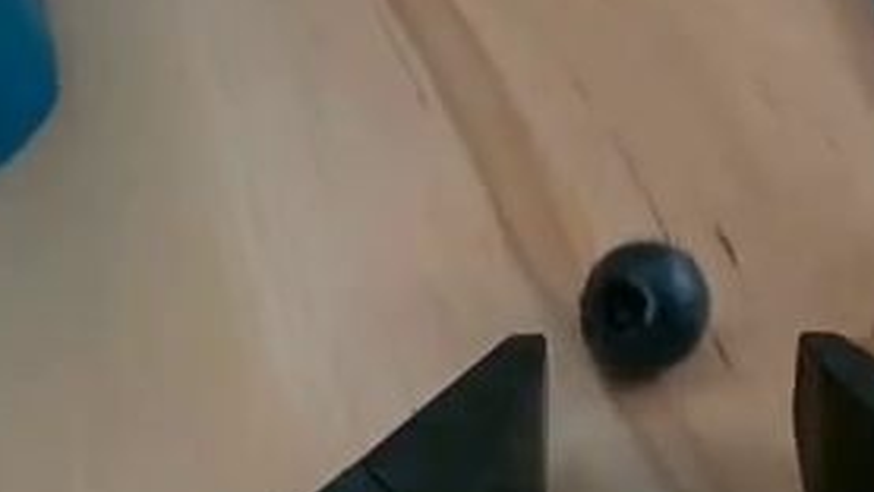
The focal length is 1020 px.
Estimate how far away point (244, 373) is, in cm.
12.9
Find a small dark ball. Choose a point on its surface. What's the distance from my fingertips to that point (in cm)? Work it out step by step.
Where the fingertips would meet: at (685, 373), depth: about 10.9 cm
Small dark ball: at (648, 288), depth: about 11.6 cm
Ahead = object depth - fingertip depth = 11.6 - 10.9 = 0.7 cm
Right of the fingertips: about -0.4 cm
Down from the fingertips: about -0.8 cm
Distance = sqrt(ahead^2 + right^2 + down^2) = sqrt(0.7^2 + (-0.4)^2 + (-0.8)^2) = 1.1 cm
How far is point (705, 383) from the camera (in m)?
0.120
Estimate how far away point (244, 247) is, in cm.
14.4
